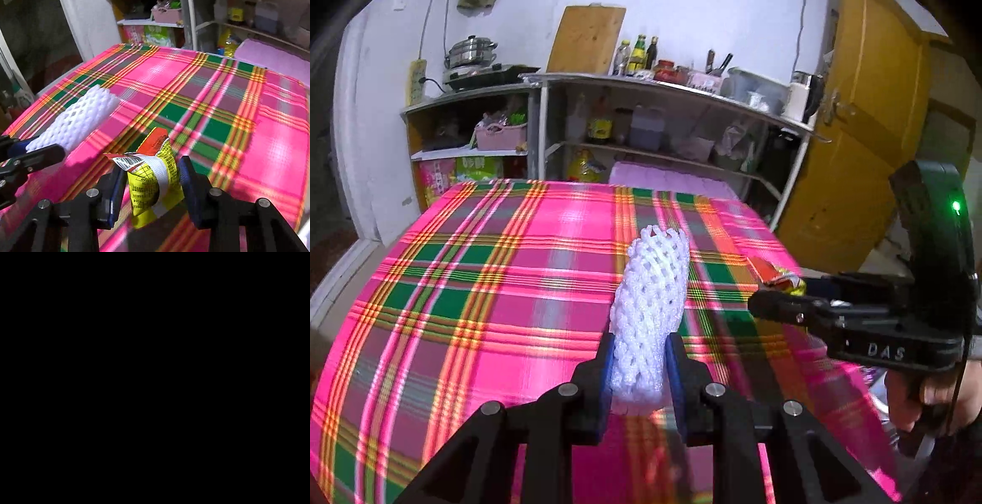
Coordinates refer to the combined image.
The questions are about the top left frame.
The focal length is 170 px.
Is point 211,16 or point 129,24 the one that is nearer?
point 211,16

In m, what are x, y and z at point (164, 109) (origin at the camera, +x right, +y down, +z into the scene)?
(0.016, -0.026, 0.267)

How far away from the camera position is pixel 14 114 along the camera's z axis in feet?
2.921

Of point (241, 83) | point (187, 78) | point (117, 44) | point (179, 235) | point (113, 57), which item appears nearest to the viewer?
point (179, 235)

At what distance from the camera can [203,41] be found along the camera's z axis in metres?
1.014

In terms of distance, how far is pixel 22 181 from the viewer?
94 millimetres

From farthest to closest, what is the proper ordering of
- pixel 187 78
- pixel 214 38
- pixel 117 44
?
pixel 214 38, pixel 117 44, pixel 187 78

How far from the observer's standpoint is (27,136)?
285 millimetres

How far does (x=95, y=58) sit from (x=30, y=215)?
512 mm

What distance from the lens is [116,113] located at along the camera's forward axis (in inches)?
11.07

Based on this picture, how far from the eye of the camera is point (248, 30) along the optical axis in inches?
32.09

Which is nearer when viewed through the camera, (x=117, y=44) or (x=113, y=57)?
(x=113, y=57)

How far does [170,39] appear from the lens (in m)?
1.074

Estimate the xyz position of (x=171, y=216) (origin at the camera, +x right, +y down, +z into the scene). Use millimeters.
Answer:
(18, 96, 157)

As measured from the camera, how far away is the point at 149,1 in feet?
3.255

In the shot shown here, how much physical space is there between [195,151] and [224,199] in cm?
13.8

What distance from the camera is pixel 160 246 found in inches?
5.37

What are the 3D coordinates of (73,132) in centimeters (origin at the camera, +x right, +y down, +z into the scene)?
(-7.7, 0.7, 14.4)

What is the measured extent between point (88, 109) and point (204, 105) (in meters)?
0.180

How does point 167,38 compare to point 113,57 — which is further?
point 167,38

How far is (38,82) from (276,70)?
2698 mm

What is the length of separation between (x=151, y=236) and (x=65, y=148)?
0.124 metres

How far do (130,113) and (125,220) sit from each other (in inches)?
6.67
